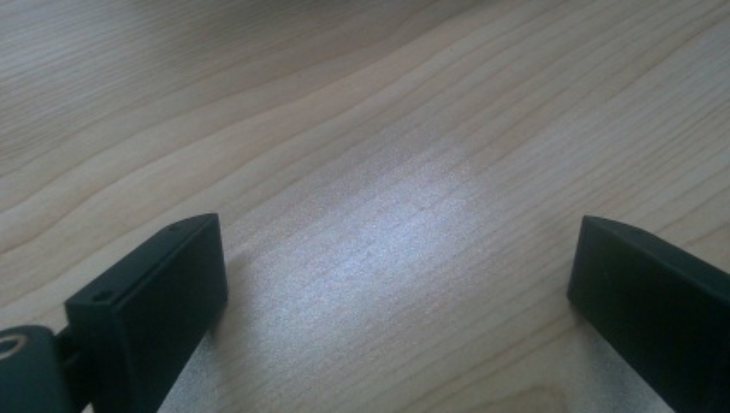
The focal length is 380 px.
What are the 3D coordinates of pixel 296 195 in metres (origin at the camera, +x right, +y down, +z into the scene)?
(-0.026, -0.004, 0.142)

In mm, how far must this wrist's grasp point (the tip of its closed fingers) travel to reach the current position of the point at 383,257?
20

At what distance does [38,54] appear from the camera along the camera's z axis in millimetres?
177

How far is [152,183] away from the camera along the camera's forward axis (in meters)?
0.144

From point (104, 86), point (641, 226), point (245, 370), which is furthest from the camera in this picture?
point (104, 86)

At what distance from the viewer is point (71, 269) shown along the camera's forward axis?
0.420ft

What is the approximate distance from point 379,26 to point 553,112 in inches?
3.70

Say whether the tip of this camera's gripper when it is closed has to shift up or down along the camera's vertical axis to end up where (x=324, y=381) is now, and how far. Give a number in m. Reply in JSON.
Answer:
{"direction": "down", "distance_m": 0.045}

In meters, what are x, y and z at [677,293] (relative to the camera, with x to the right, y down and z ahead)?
(0.056, 0.015, 0.066)

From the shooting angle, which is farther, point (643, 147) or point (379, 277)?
point (643, 147)

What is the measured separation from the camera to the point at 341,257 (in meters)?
0.130

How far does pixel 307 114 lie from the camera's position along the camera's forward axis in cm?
16.1

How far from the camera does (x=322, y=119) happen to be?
0.159 m

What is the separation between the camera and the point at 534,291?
126 millimetres

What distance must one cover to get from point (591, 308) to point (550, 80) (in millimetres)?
122

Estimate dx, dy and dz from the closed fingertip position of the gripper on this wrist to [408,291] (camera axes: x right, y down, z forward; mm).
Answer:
(5, 21, 11)

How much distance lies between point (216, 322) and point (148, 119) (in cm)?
10.2

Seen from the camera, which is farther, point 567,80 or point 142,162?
point 567,80

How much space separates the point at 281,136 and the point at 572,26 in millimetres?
158

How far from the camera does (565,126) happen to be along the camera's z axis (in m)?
0.159

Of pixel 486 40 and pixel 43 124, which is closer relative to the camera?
pixel 43 124

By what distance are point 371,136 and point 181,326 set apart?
0.104 metres

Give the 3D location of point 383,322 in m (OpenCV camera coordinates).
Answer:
(0.006, 0.037, 0.120)

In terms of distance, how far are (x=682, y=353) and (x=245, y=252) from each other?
118mm

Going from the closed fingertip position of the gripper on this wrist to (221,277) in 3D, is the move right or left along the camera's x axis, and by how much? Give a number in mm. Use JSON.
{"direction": "left", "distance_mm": 47}

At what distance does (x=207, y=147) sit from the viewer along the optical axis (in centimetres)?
15.2

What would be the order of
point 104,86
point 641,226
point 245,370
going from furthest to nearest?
point 104,86 > point 641,226 > point 245,370
